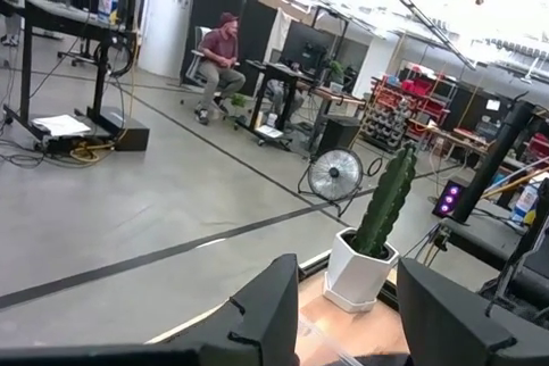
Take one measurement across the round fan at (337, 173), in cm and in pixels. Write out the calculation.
Real size ≈ 54.4 cm
Endpoints: (311, 187), (360, 162)
Size in the image = sqrt((360 - 311)^2 + (187 - 162)^2) = 55 px
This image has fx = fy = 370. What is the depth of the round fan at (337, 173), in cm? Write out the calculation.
Distance from the camera = focal length * real size / size in the image = 370 * 54.4 / 55 = 366.0 cm
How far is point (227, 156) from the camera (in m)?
4.12
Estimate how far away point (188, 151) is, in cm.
384.9
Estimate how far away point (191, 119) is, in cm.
488.6
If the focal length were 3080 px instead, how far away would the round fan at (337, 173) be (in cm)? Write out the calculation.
Distance from the camera = focal length * real size / size in the image = 3080 * 54.4 / 55 = 3046.4 cm
